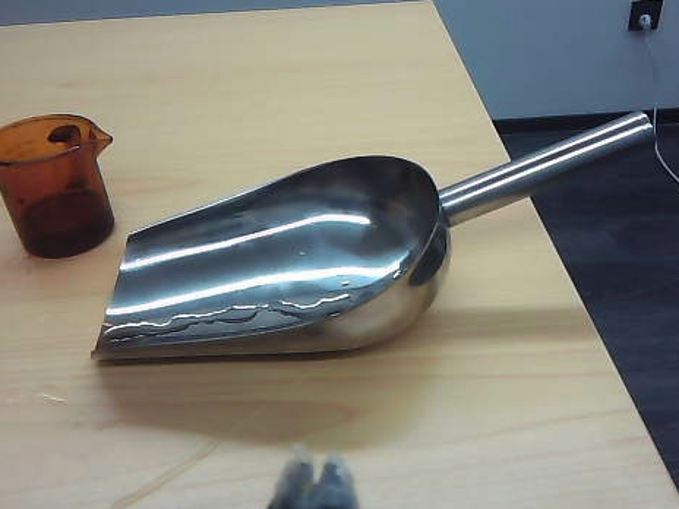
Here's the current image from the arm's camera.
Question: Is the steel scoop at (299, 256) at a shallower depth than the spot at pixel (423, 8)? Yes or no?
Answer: yes

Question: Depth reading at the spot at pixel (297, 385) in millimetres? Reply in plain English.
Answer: The camera is 291 mm from the spot at pixel (297, 385).

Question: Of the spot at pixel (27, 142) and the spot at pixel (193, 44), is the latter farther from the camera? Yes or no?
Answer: yes

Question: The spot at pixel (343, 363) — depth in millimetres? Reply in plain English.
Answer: It's roughly 299 mm from the lens.

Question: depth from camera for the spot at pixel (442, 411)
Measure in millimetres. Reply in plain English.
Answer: About 274 mm.

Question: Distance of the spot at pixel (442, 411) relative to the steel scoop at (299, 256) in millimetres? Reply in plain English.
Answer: Best guess: 102 mm.

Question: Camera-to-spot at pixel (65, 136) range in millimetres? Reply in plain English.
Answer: Roughly 386 mm.

